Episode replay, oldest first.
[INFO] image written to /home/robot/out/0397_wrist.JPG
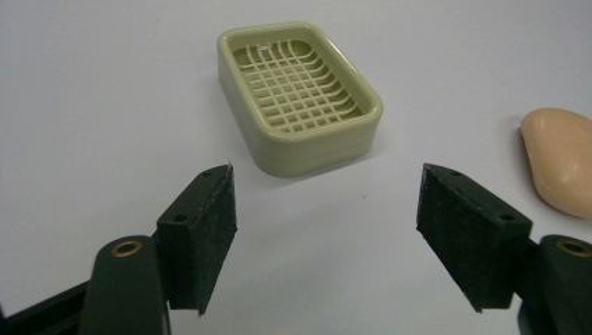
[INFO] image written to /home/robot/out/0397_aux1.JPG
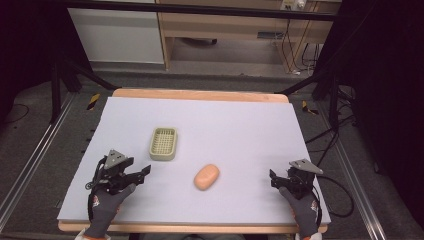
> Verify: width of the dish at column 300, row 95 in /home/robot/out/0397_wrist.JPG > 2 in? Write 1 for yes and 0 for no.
1
